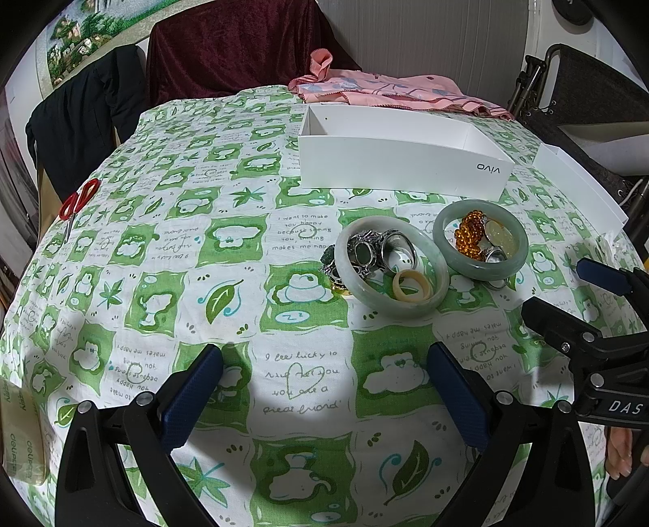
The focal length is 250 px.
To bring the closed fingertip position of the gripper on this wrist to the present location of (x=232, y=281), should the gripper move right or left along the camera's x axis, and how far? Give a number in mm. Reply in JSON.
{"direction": "left", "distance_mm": 54}

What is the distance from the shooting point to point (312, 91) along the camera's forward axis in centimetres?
36.7

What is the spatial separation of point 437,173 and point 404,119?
0.093m

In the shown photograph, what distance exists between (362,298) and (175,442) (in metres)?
0.102

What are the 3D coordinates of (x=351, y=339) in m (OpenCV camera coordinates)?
(0.012, 0.030, 0.117)

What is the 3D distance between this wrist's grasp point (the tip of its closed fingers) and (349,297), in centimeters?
2.7

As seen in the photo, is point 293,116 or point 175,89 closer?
point 293,116

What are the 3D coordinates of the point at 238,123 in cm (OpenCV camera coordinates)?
(-12.9, -22.5, 30.2)

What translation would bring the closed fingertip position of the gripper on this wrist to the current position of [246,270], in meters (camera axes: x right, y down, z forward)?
(-0.047, -0.038, 0.012)

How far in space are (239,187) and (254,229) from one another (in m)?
0.057

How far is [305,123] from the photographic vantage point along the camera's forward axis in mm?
181

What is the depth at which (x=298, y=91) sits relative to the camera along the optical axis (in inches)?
14.25

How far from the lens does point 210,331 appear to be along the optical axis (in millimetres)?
119

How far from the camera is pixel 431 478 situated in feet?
0.240

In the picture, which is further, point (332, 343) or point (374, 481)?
point (332, 343)

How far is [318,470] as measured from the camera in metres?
0.079

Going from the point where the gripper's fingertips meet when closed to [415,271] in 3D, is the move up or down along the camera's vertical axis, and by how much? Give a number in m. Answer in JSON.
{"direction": "up", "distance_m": 0.037}

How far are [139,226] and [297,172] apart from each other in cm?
15.0

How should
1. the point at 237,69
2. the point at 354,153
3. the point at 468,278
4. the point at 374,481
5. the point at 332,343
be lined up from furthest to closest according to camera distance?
the point at 237,69, the point at 354,153, the point at 468,278, the point at 332,343, the point at 374,481

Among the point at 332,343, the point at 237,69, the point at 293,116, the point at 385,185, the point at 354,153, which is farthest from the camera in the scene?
the point at 237,69

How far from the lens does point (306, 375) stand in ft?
0.349

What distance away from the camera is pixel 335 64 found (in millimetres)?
532

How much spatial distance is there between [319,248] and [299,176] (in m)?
0.087

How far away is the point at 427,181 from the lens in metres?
0.181

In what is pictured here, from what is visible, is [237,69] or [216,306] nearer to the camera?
[216,306]

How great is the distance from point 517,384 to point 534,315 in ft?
0.124

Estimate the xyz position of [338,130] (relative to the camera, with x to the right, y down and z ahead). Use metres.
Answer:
(0.013, -0.151, 0.229)
